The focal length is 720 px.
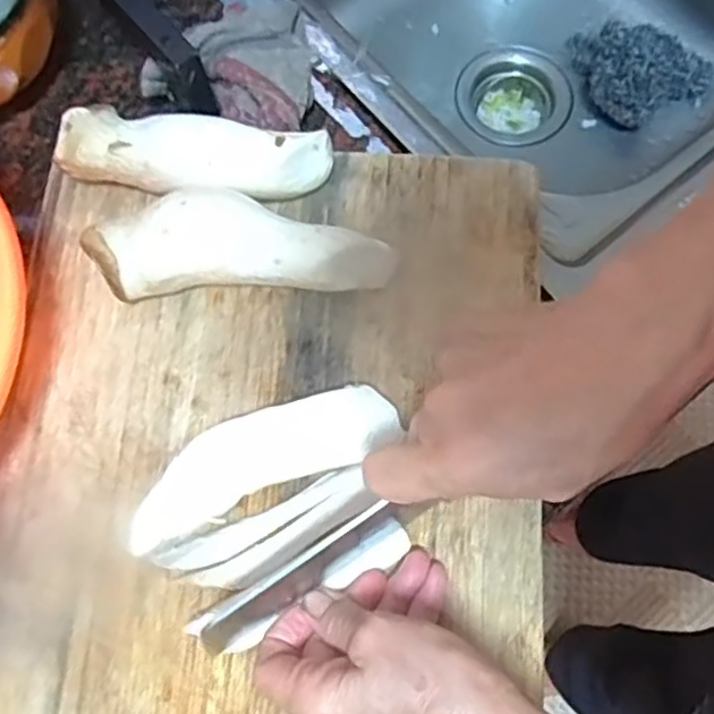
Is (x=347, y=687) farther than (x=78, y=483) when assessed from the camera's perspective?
No

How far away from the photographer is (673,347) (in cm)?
22.9

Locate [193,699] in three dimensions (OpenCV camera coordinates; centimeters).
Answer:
(-7.9, 16.5, 34.7)

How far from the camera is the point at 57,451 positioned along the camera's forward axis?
381mm

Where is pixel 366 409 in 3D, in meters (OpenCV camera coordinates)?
(0.005, 0.026, 0.364)

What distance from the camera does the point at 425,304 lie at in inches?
15.71

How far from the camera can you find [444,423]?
0.266 m

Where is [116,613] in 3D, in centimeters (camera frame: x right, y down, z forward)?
(-12.0, 12.8, 36.0)

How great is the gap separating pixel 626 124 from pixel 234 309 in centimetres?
45.7

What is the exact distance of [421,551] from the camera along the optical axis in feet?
1.158

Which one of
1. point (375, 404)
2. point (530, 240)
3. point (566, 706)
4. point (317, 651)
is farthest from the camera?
point (566, 706)

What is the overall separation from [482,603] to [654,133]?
1.685ft

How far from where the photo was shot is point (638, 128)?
2.221 feet

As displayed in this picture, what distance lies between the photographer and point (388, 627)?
11.54 inches

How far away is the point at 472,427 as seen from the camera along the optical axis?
0.258 metres

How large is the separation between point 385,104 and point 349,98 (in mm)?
25

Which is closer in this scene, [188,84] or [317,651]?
[317,651]

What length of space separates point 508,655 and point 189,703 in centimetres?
15.4

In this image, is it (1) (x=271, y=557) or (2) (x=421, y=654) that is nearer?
(2) (x=421, y=654)

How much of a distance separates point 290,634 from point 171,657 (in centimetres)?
6.5

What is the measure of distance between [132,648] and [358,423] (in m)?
0.157

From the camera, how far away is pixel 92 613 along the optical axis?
1.183 ft

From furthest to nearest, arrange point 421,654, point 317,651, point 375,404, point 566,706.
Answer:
point 566,706, point 375,404, point 317,651, point 421,654
